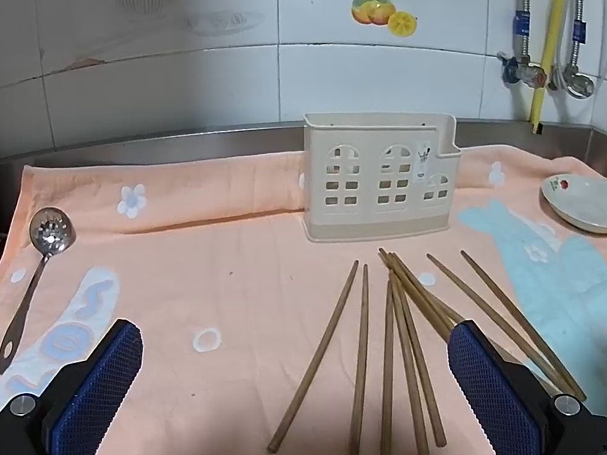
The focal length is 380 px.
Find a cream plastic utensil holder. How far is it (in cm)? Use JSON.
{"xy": [382, 172], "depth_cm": 41.7}
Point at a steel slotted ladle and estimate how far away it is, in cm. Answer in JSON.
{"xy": [52, 233], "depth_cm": 42.4}
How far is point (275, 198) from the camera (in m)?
0.50
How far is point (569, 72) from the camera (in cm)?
50.2
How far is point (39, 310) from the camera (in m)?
0.33
